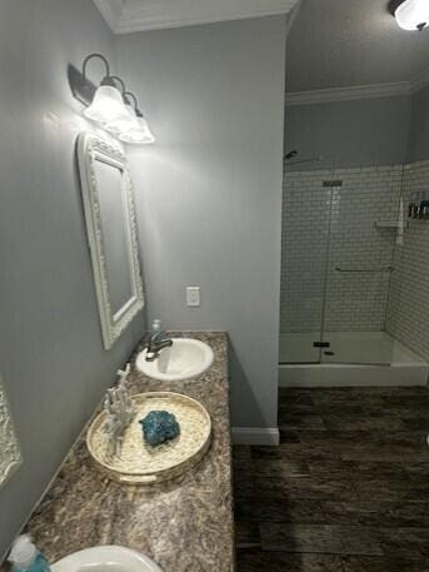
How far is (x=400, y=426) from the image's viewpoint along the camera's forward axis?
2.33m

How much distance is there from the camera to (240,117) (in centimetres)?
166

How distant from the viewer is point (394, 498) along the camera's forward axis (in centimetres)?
174

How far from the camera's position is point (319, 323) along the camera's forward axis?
3435 millimetres

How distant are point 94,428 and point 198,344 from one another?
30.6 inches

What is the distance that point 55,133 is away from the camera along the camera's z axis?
38.9 inches

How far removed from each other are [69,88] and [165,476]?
51.0 inches

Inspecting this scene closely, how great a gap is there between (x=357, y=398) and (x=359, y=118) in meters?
2.52

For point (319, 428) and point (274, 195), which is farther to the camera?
point (319, 428)

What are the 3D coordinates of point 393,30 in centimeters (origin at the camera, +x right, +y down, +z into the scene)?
(104, -150, 202)

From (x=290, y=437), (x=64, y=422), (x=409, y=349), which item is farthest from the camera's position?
(x=409, y=349)

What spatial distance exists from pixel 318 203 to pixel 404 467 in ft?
7.60

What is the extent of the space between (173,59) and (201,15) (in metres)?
0.22

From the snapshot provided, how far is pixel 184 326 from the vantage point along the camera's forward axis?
194cm

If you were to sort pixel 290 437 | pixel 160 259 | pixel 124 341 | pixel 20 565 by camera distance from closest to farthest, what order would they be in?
pixel 20 565, pixel 124 341, pixel 160 259, pixel 290 437

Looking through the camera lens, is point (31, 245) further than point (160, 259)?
No

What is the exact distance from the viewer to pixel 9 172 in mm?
762

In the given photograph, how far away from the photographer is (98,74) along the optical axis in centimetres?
136

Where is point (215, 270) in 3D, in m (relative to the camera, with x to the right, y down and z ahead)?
(0.00, -0.08, 1.84)

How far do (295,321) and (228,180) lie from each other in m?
2.09

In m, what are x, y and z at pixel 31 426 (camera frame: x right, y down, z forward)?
(-0.49, 0.38, 0.79)

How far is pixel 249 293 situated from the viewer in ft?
6.10
